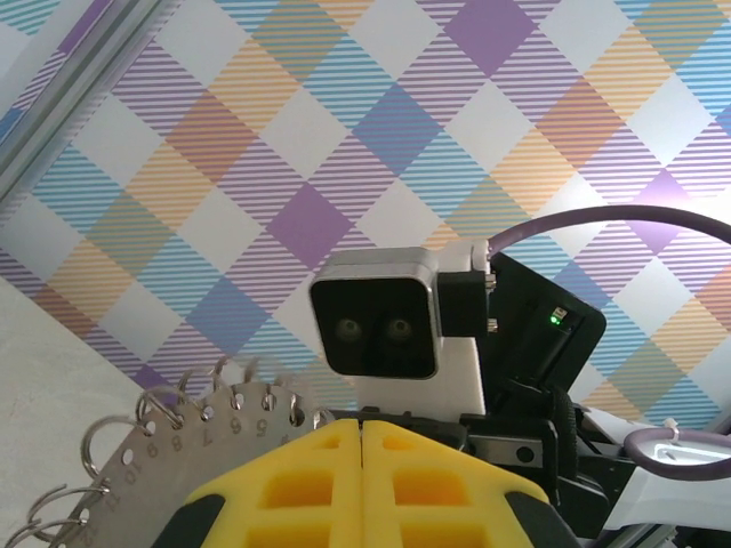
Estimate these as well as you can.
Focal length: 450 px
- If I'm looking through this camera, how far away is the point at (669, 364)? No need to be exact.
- 0.68 m.
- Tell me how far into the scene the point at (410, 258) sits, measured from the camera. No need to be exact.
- Roughly 0.15 m.
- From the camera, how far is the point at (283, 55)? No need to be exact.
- Looks like 0.58 m.
